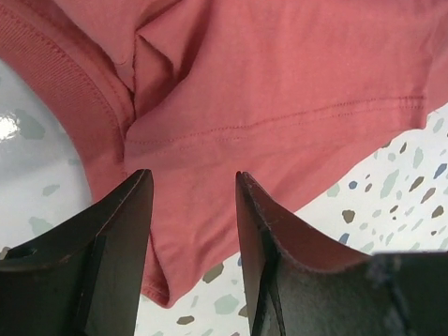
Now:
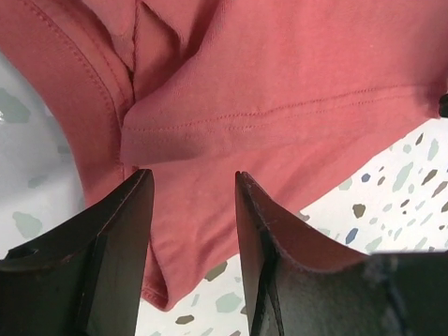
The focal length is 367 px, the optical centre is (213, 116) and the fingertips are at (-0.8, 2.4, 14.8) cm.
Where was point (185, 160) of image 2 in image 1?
[181, 169]
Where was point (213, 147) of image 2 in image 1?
[205, 157]
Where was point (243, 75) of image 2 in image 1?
[229, 93]
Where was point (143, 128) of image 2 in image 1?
[143, 141]
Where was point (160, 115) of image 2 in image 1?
[158, 130]
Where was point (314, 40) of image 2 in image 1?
[293, 61]
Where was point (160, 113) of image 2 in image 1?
[158, 127]
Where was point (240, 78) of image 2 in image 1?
[227, 96]
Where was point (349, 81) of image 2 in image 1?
[328, 95]
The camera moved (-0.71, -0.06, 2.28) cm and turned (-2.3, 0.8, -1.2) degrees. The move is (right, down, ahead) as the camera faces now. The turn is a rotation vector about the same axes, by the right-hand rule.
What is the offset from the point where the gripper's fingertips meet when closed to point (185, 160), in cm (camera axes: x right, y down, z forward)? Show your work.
Match in image 1: (181, 169)
Lens distortion: small
With the camera's turn undone = (181, 169) rotated by (2.3, -0.8, 1.2) degrees = (175, 153)
Parallax in x = 175 - 185 = -10 px
Pixels from centre = 175 - 213 = -38 px
Depth = (focal length * move right - pixels from centre * move ahead) / parallax = (367 * (-0.71) - (-38) * 2.28) / (-10) = (-260.57 - (-86.64)) / (-10) = -173.93 / (-10) = 17.4 cm
Right of the camera = (x - centre x) * depth / focal length = (185 - 213) * 17.4 / 367 = -1.3 cm
Down from the camera = (y - centre y) * depth / focal length = (160 - 116) * 17.4 / 367 = 2.1 cm
Offset = (right, down, depth) - fingertips = (-1.3, 2.1, 17.4) - (-0.8, 2.4, 14.8) = (-0.5, -0.3, 2.6) cm
Is that point where the fingertips would close? no
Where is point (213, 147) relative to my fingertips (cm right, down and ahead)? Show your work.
Match in image 1: (205, 157)
Lens distortion: small
With the camera's turn undone = (205, 157) rotated by (2.3, -0.8, 1.2) degrees = (199, 142)
Parallax in x = 199 - 213 = -14 px
Pixels from centre = 199 - 213 = -14 px
Depth = (focal length * move right - pixels from centre * move ahead) / parallax = (367 * (-0.71) - (-14) * 2.28) / (-14) = (-260.57 - (-31.92)) / (-14) = -228.65 / (-14) = 16.3 cm
Right of the camera = (x - centre x) * depth / focal length = (213 - 213) * 16.3 / 367 = 0.0 cm
Down from the camera = (y - centre y) * depth / focal length = (147 - 116) * 16.3 / 367 = 1.4 cm
Offset = (right, down, depth) - fingertips = (0.0, 1.4, 16.3) - (-0.8, 2.4, 14.8) = (0.8, -1.0, 1.5) cm
Is that point where the fingertips would close? no
